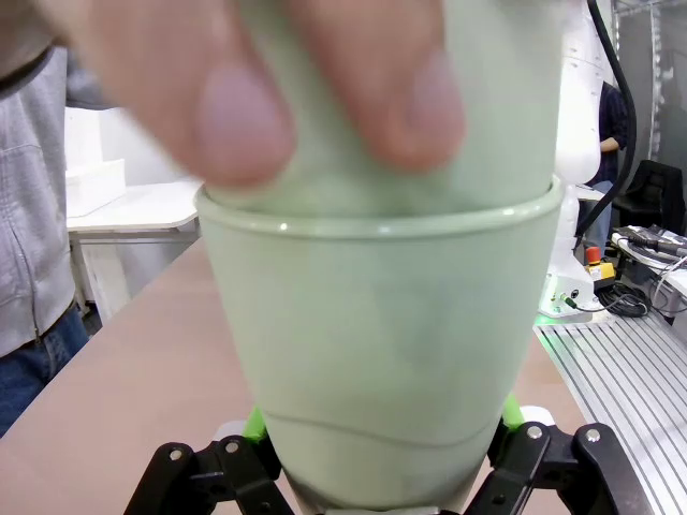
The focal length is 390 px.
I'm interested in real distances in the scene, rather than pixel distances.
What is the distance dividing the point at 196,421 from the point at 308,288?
13.48 inches

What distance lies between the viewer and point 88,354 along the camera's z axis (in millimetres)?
424

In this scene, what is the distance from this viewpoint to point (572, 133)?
58.8 centimetres

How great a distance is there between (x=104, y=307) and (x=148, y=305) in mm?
1889

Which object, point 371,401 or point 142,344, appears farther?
point 142,344

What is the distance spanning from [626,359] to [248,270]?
31.81 inches

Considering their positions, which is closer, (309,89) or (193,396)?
(309,89)

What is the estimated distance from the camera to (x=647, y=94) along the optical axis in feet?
8.405

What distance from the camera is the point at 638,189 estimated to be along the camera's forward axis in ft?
7.691

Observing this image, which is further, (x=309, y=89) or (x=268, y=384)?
(x=268, y=384)

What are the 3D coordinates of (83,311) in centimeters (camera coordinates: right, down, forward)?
(-180.8, 32.9, 227.6)

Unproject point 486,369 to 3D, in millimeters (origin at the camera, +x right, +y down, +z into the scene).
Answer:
(29, 21, 73)

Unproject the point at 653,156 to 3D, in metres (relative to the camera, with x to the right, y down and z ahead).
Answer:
(2.790, -0.976, 2.624)

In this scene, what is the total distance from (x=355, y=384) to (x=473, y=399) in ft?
0.089

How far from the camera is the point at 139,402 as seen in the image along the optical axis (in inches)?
14.00

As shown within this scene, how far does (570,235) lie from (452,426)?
0.780m

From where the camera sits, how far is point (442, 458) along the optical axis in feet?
0.276

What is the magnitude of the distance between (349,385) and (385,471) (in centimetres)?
3.1

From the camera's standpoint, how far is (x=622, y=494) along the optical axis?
60mm

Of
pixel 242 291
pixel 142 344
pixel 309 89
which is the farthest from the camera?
pixel 142 344

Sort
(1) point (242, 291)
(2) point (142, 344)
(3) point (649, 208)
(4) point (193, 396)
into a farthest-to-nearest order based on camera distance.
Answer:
(3) point (649, 208) → (2) point (142, 344) → (4) point (193, 396) → (1) point (242, 291)

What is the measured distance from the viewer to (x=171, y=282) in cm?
62.6

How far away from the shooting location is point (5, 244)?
361 mm
